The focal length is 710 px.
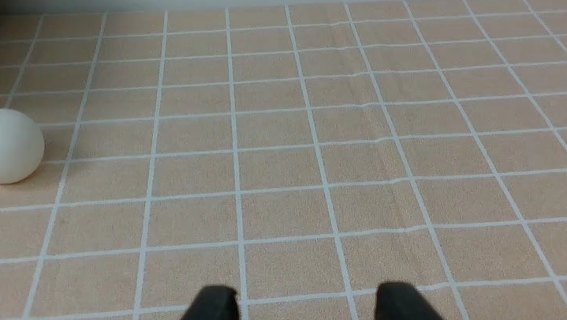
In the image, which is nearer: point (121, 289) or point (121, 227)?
point (121, 289)

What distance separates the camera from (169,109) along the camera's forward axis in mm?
458

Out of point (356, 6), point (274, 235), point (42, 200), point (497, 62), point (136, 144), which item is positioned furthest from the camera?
point (356, 6)

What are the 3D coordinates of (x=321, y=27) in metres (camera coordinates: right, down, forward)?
(0.029, -0.102, 0.550)

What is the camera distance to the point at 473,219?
1.203 ft

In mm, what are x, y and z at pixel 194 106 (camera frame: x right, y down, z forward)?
(-57, -35, 459)

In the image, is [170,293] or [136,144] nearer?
[170,293]

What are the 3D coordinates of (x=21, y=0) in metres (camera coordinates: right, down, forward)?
(-0.209, -0.127, 0.573)

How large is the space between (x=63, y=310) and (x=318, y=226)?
128 millimetres

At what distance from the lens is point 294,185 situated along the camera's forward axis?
1.287 feet

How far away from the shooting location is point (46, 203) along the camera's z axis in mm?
383

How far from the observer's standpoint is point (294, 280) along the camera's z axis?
1.098 ft

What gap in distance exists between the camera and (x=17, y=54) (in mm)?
519

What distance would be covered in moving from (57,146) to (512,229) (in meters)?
0.261

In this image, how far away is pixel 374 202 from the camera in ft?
1.241

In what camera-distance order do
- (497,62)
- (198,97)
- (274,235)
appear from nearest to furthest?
(274,235), (198,97), (497,62)

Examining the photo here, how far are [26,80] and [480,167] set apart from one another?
11.98 inches

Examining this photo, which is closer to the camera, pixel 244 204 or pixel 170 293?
pixel 170 293

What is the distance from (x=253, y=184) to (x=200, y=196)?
30mm

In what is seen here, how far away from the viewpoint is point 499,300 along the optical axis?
0.323 m

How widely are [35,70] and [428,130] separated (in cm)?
27.2

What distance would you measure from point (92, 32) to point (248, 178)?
224 millimetres

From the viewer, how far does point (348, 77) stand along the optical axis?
487 mm
